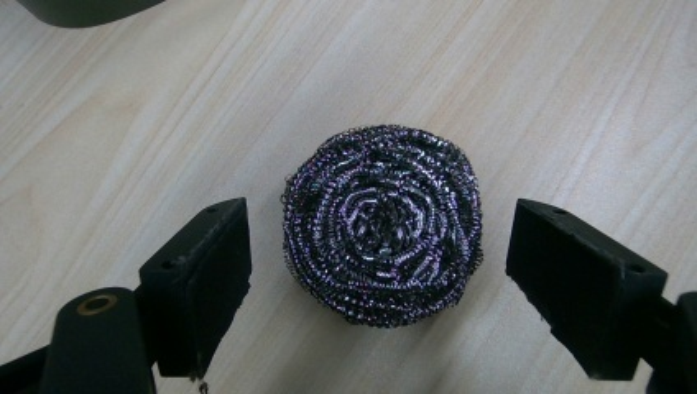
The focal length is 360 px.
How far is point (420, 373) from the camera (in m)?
0.123
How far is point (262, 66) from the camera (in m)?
0.143
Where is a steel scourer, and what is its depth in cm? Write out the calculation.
Location: (382, 224)
Edge pixels: (377, 127), (387, 327)
Size in pixels = √((387 - 377)² + (327 - 127)²) = 200 px
Physical size ≈ 5.5 cm
Depth = focal length · physical size / size in pixels = 360 · 5.5 / 200 = 9.9 cm
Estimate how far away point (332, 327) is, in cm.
12.7
